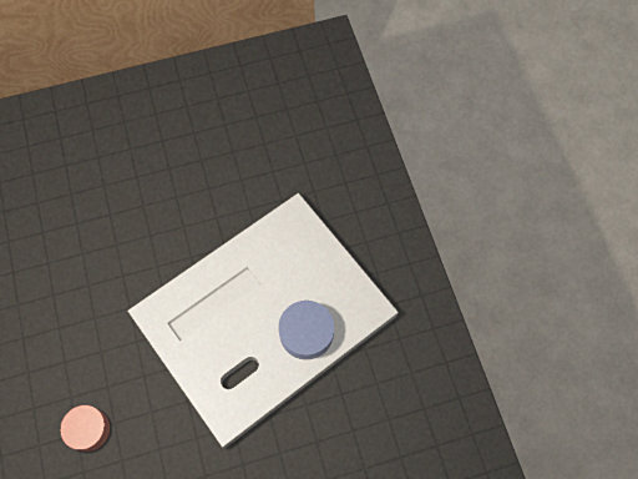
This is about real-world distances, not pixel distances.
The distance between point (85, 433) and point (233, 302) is 18.5 centimeters.
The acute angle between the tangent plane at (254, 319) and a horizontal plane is 0°.
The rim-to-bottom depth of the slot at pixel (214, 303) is 0.9 centimeters.
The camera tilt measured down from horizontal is 68°.
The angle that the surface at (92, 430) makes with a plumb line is 90°.
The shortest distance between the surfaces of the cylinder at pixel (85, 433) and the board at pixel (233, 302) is 7.3 centimeters.
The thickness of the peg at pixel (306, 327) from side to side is 5.4 centimeters.
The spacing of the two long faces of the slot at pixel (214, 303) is 2.4 centimeters.
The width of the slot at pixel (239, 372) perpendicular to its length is 1.7 centimeters.
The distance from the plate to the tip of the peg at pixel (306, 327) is 2.2 centimeters.
